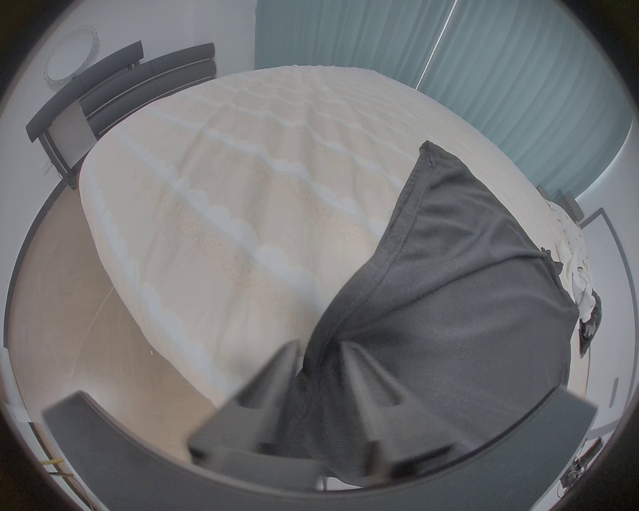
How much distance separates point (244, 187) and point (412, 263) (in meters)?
0.149

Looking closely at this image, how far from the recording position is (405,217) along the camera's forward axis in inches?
5.71

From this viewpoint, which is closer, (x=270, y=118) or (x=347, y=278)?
(x=347, y=278)

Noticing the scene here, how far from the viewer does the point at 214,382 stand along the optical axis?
78 mm

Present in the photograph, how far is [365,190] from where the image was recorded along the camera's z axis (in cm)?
15.8

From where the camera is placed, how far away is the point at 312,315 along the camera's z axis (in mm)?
101

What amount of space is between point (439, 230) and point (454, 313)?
80 millimetres

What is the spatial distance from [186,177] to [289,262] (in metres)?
0.130

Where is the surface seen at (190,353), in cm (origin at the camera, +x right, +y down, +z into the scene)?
(-7.8, 5.9, 8.1)

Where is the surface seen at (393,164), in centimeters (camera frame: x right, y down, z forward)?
(9.3, -11.4, 19.0)

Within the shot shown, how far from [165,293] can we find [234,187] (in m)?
0.097

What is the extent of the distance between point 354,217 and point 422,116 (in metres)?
0.476

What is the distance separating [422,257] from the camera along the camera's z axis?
0.420 ft

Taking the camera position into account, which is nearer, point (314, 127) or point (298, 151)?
point (298, 151)

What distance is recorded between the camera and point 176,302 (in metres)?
0.089

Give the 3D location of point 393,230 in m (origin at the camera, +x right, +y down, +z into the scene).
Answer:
(0.063, -0.022, 0.138)

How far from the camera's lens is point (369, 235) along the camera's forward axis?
13.6 centimetres

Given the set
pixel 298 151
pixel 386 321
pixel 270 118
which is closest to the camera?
pixel 386 321

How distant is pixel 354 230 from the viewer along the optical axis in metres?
0.135

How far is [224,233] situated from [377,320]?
11.9 centimetres

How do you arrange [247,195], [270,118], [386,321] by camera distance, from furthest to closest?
1. [270,118]
2. [247,195]
3. [386,321]

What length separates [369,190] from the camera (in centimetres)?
15.9
